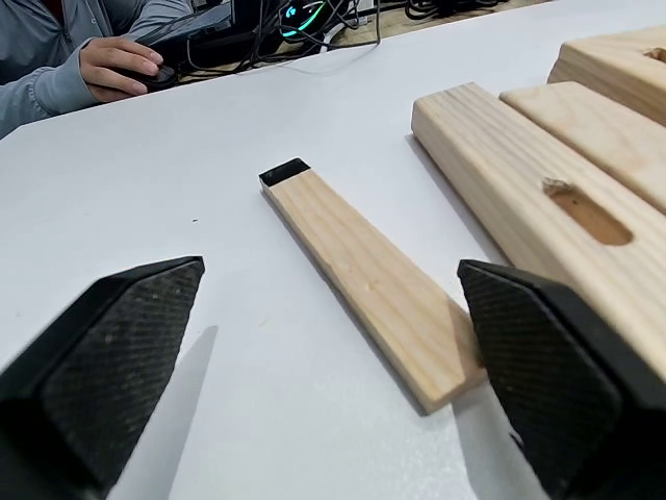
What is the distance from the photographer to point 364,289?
4.45 inches

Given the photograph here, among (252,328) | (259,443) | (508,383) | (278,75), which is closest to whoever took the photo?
(508,383)

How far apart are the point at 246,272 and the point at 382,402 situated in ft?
0.27

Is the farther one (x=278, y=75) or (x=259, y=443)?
(x=278, y=75)

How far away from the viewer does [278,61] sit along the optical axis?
38.4 cm

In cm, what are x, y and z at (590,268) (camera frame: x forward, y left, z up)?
(8.9, -7.3, -0.3)

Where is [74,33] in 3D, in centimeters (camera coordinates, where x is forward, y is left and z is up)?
(61.2, 51.2, 44.8)

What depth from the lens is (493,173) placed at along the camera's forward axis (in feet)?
0.41

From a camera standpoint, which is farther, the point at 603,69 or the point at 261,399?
the point at 603,69

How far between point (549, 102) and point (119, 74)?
0.46 m

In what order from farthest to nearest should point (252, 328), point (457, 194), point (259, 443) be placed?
point (457, 194)
point (252, 328)
point (259, 443)

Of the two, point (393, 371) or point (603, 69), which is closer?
point (393, 371)

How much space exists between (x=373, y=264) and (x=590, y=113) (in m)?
0.12

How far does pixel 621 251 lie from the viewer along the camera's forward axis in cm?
9.0

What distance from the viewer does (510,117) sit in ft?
0.48

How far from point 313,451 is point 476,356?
53 mm

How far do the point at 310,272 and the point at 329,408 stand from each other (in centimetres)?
5.6

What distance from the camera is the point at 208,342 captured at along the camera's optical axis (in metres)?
0.12

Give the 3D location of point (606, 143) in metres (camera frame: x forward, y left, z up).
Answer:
(0.122, -0.107, 0.045)

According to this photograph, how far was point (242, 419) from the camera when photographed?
0.318 feet

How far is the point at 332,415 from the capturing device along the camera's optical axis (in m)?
0.09

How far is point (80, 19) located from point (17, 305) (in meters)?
0.76

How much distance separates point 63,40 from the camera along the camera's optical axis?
0.60 m
